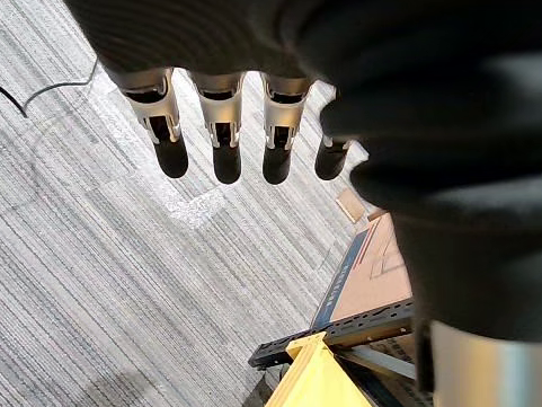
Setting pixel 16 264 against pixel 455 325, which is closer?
pixel 455 325

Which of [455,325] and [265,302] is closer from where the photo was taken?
[455,325]

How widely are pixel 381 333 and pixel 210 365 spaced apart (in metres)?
0.329

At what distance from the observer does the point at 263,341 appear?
0.716 m

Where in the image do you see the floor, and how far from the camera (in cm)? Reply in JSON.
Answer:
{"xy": [27, 288], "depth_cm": 51.7}

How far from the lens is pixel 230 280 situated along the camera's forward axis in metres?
0.741

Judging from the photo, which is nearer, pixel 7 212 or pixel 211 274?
pixel 7 212

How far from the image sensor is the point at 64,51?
2.465 ft

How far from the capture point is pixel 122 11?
0.206ft

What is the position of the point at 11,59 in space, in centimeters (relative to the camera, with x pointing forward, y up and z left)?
(66.9, 27.9, 50.4)

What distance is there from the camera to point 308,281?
2.927ft

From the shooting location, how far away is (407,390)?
0.503 m

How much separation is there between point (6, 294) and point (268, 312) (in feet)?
1.608

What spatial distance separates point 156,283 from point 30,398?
250 millimetres

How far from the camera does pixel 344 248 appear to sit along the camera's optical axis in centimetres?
106.4

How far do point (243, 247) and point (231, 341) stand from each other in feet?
0.737

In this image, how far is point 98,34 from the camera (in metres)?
0.069

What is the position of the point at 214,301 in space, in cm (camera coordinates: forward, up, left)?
(69.3, -20.5, 11.8)
